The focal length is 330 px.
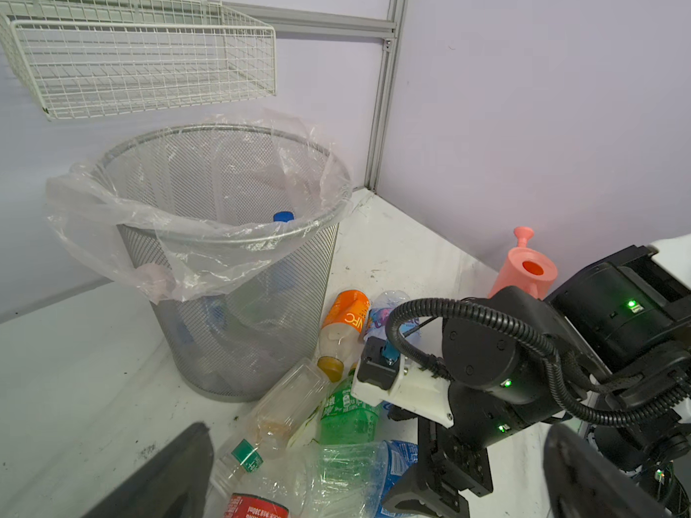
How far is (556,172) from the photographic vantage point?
2.151 ft

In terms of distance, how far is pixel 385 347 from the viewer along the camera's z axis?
29.4 centimetres

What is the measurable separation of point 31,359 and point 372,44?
2.744ft

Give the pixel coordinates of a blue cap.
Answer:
[282, 216]

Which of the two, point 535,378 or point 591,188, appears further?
point 591,188

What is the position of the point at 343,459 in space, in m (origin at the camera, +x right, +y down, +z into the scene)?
(0.000, 0.217, 0.394)

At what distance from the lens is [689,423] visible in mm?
342

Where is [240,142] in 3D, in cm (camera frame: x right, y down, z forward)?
(-14.7, -15.6, 49.4)

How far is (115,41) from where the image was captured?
0.490 metres

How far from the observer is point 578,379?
20.3cm

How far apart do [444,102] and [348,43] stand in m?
0.254

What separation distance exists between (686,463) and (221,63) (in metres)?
0.957

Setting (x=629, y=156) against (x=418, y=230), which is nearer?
(x=629, y=156)

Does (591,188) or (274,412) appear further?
(591,188)

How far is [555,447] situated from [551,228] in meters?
0.749

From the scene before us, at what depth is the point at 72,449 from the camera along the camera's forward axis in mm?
434

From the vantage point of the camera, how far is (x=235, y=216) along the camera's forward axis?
0.549 metres

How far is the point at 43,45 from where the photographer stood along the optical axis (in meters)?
0.450
